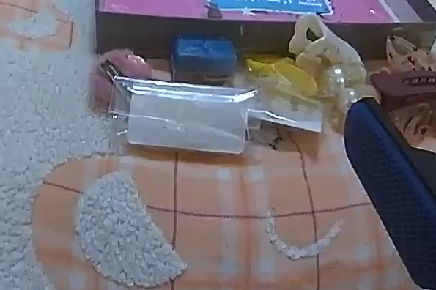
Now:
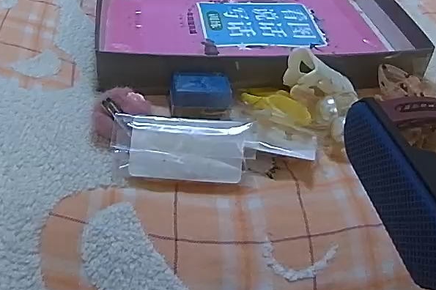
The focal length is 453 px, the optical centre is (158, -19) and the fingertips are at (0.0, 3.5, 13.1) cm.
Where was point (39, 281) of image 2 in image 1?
[31, 254]
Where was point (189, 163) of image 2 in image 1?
[190, 131]
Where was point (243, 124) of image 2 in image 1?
[247, 91]
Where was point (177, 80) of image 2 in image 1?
[179, 43]
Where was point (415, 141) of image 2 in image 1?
[422, 117]
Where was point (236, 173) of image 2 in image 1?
[239, 143]
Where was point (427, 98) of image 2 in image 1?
[435, 73]
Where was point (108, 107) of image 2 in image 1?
[106, 70]
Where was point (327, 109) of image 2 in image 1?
[333, 79]
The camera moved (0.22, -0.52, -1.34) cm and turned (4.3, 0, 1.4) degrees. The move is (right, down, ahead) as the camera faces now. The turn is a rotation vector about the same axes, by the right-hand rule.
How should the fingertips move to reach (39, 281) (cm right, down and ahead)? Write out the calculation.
Match in image 1: (31, 254)
Lens distortion: too large to triangulate
Depth ≈ 19.4 cm
Right of the camera ≈ -6.2 cm
Down from the camera ≈ 15.8 cm
Offset = (right, down, depth) − fingertips = (-6.2, 15.8, 19.4) − (0.0, 3.5, 13.1) = (-6.2, 12.3, 6.3) cm
Between the fingers? no
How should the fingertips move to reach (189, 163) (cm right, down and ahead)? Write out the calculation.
Match in image 1: (190, 131)
Lens distortion: too large to triangulate
Depth ≈ 25.8 cm
Right of the camera ≈ 1.9 cm
Down from the camera ≈ 11.1 cm
Offset = (right, down, depth) − fingertips = (1.9, 11.1, 25.8) − (0.0, 3.5, 13.1) = (1.9, 7.6, 12.7) cm
Between the fingers? no
